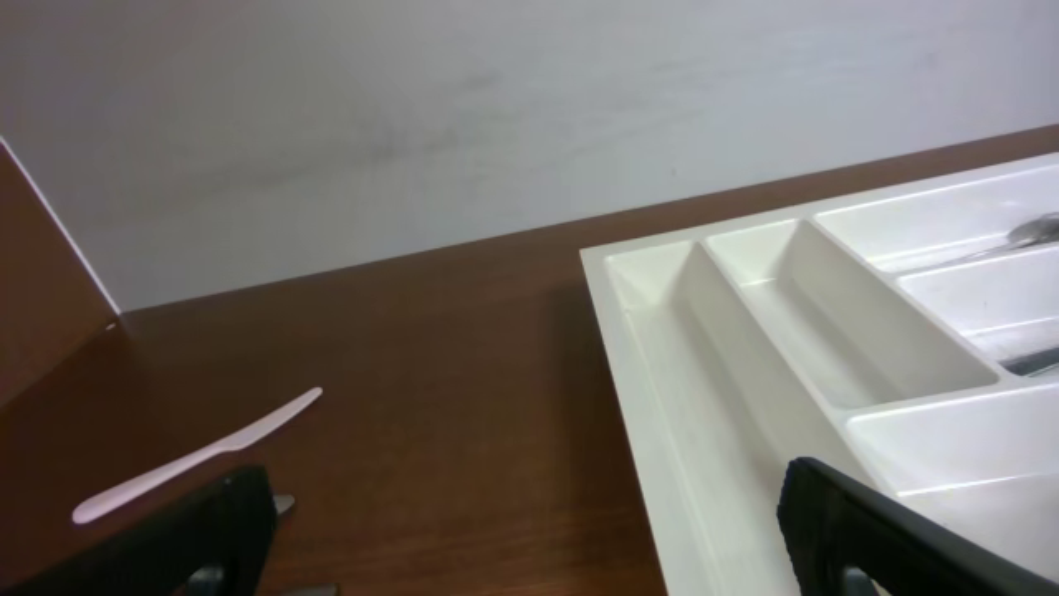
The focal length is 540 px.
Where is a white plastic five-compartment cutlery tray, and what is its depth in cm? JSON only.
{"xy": [806, 340], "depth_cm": 36.3}
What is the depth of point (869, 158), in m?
0.58
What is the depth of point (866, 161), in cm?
58.6
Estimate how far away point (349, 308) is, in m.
0.55
